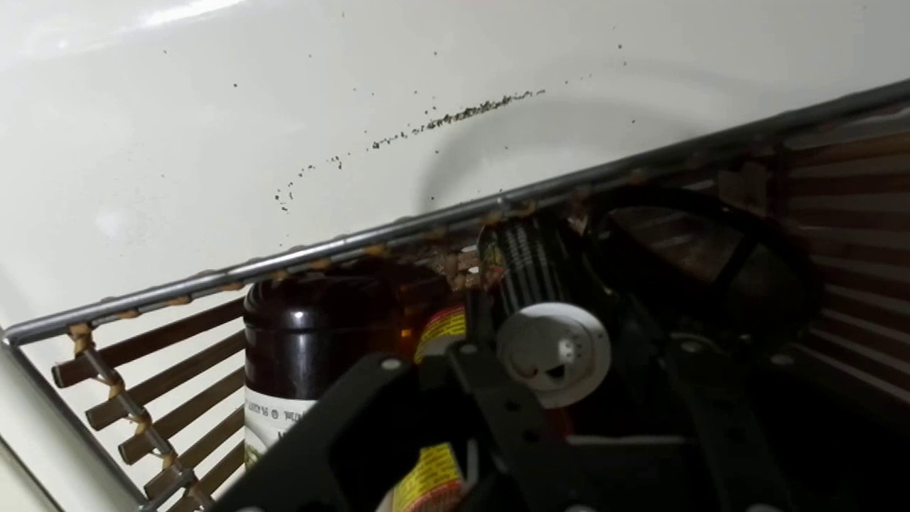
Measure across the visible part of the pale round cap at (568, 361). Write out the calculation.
Physical size ~ 3.5 cm
Edges: (518, 311), (596, 389)
Size in pixels = sqrt((596 - 518)**2 + (389 - 311)**2) = 110 px
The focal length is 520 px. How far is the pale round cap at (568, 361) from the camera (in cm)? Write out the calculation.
Distance from the camera = focal length * physical size / size in pixels = 520 * 3.5 / 110 = 16.5 cm
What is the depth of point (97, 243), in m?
0.258
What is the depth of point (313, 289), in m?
0.206
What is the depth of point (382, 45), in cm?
21.9
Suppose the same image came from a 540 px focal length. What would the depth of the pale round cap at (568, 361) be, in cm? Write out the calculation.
Distance from the camera = focal length * physical size / size in pixels = 540 * 3.5 / 110 = 17.2 cm
